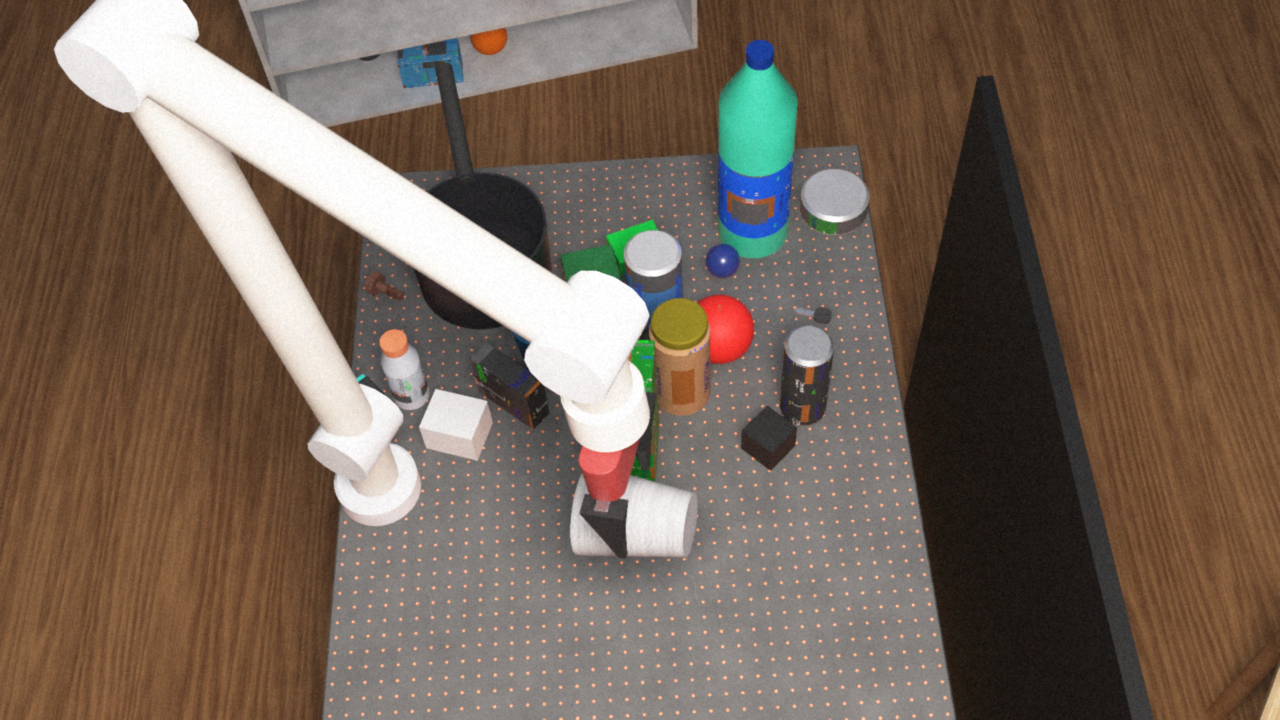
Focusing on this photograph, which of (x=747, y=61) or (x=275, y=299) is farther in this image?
(x=747, y=61)

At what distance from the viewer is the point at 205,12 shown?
10.163ft

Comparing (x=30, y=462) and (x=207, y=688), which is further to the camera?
(x=30, y=462)

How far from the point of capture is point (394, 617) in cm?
149.3

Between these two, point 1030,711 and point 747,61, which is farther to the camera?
point 1030,711

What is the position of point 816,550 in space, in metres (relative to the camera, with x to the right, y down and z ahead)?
(0.191, 0.207, 1.514)

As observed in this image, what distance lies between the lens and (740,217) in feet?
5.486

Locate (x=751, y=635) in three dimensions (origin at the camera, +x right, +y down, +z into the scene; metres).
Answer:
(0.117, 0.289, 1.464)

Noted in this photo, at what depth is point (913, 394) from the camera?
7.598 feet

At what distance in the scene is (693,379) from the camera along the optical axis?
1.548m

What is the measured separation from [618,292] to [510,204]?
0.701 metres

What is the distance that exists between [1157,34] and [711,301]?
1.775m

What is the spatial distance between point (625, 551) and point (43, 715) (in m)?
1.399

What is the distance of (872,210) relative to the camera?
8.900ft

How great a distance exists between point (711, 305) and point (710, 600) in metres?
0.340

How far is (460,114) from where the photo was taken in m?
1.742

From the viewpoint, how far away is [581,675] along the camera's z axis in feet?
4.752
